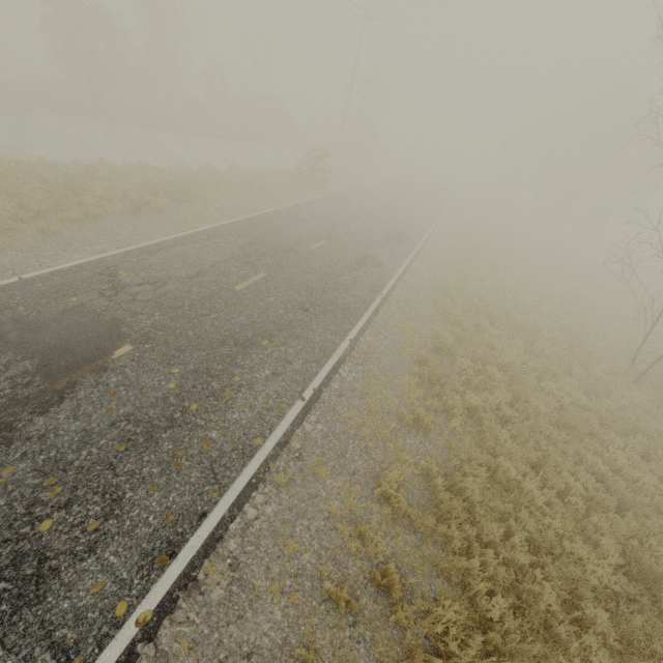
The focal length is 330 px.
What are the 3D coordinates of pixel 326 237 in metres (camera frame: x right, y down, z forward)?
(-0.22, -4.39, 15.51)

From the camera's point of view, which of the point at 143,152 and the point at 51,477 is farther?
the point at 143,152

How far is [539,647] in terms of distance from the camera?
4.48m

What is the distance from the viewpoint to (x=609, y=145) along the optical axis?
32.0m

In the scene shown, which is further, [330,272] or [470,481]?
[330,272]

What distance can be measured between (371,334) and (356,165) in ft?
105

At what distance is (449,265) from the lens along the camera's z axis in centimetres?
1816

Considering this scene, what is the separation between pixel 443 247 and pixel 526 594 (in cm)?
1874

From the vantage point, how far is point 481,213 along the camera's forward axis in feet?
111

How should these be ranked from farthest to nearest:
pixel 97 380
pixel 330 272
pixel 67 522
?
pixel 330 272, pixel 97 380, pixel 67 522

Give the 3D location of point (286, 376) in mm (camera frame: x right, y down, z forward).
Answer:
(-1046, 1046, 7691)

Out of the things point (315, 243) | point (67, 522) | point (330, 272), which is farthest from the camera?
point (315, 243)

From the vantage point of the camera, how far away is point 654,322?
496 inches

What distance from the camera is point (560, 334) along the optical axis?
15.0 m

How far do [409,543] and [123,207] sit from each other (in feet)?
47.2

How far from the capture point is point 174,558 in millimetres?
4441

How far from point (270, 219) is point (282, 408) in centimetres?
1124

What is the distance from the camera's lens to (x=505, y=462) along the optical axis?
7.24 m

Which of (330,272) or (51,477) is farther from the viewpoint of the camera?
(330,272)

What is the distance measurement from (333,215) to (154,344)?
13841mm
